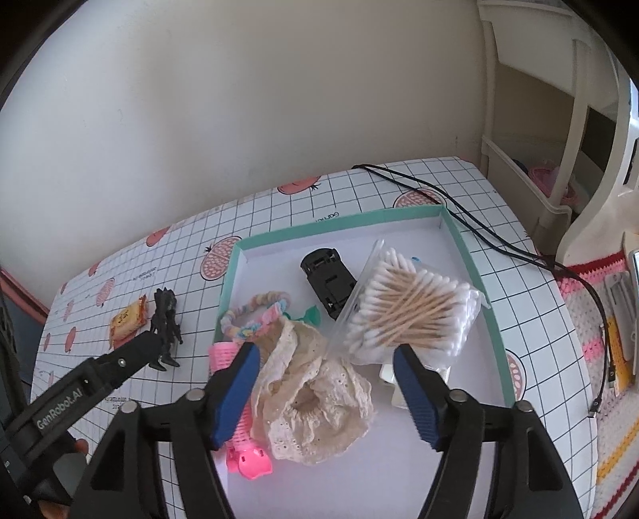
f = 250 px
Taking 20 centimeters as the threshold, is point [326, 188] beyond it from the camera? yes
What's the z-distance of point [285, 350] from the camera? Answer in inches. roughly 6.1 inches
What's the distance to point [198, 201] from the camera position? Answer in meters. roughly 0.451 meters
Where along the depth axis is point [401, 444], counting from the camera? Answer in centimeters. roughly 14.4 centimeters
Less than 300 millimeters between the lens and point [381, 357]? yes
